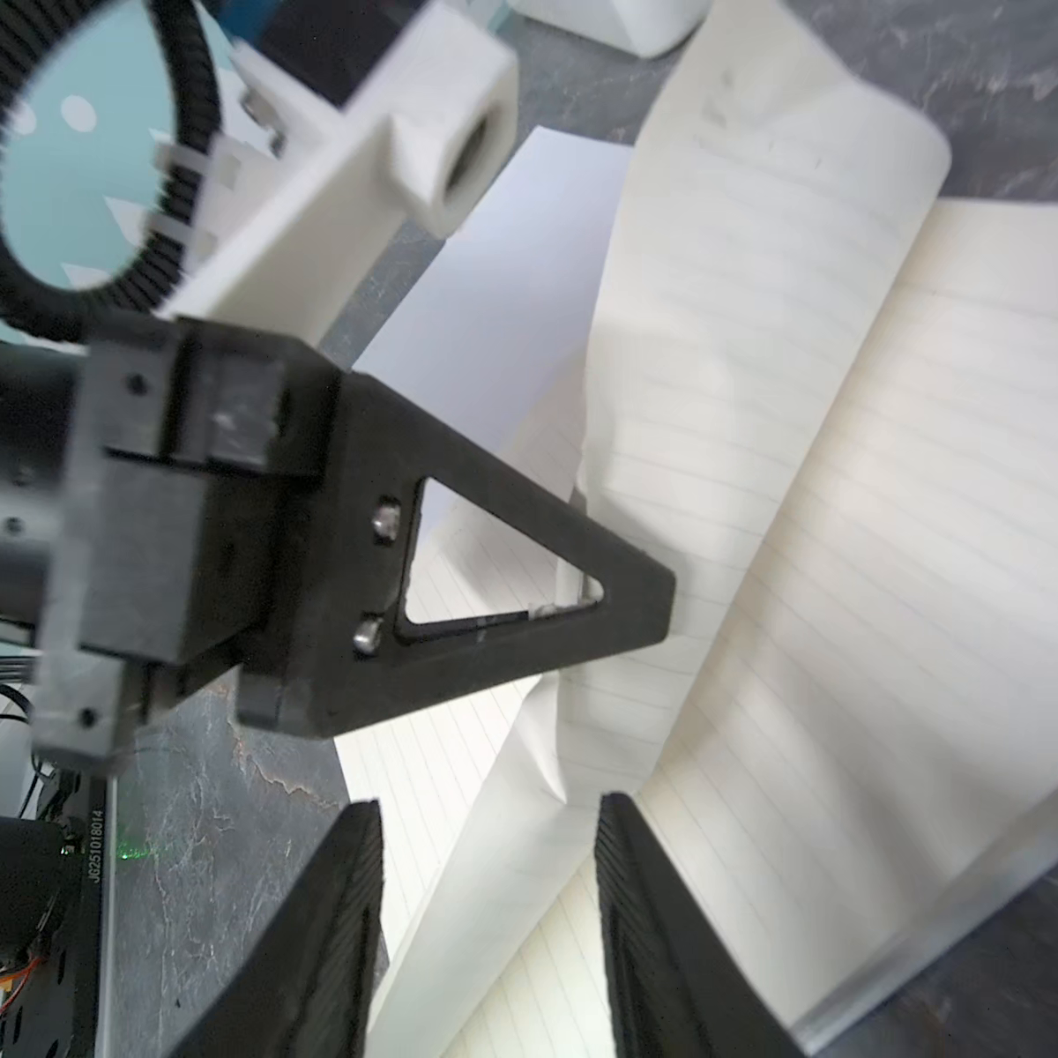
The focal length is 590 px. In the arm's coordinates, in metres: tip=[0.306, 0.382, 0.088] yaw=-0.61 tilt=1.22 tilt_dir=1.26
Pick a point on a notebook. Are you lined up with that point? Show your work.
Notebook: at (968, 438)
Going straight down, the gripper lands at: (684, 900)
Offset right in the image ≈ 0.090 m
Offset up in the image ≈ 0.082 m
Image right, in the arm's axes = (cos(yaw), sin(yaw)) = (cos(-0.61), sin(-0.61)) = (0.820, -0.573)
Image up, in the arm's axes = (-sin(yaw), cos(yaw)) = (0.573, 0.820)
Move = offset right × image right + offset up × image up = 0.090 × (0.820, -0.573) + 0.082 × (0.573, 0.820) = (0.121, 0.016) m
Target = tip + move = (0.306, 0.382) + (0.121, 0.016) = (0.427, 0.398) m
Length of the move = √(0.121² + 0.016²) = 0.122 m
Lined up (within 0.02 m)? 0.122 ≥ 0.02, so no
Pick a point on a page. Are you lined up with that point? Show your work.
Page: at (786, 170)
Going straight down, the gripper lands at: (684, 900)
Offset right in the image ≈ 0.079 m
Offset up in the image ≈ 0.128 m
Image right, in the arm's axes = (cos(yaw), sin(yaw)) = (cos(-0.61), sin(-0.61)) = (0.820, -0.573)
Image up, in the arm's axes = (-sin(yaw), cos(yaw)) = (0.573, 0.820)
Move = offset right × image right + offset up × image up = 0.079 × (0.820, -0.573) + 0.128 × (0.573, 0.820) = (0.138, 0.060) m
Target = tip + move = (0.306, 0.382) + (0.138, 0.060) = (0.444, 0.442) m
Length of the move = √(0.138² + 0.060²) = 0.150 m
Lined up (within 0.02 m)? 0.150 ≥ 0.02, so no
